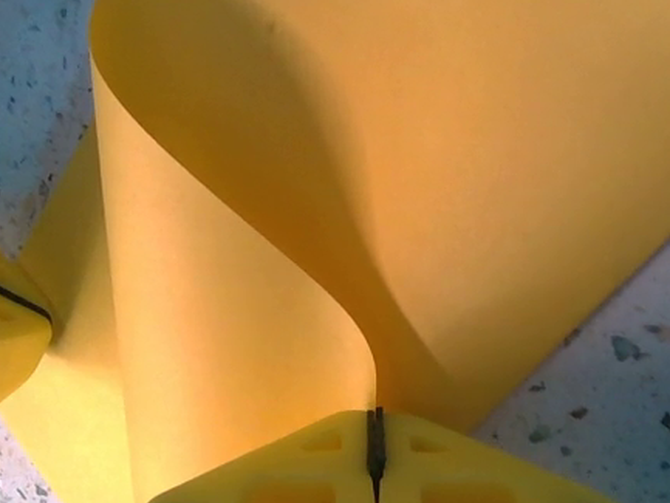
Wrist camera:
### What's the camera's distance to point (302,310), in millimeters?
98 millimeters

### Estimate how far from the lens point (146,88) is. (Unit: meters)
0.107 meters

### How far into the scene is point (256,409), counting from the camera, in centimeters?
10.3 centimeters

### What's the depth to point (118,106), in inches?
4.2 inches

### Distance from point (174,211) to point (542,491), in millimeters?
71 millimeters

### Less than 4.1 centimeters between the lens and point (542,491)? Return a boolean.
false

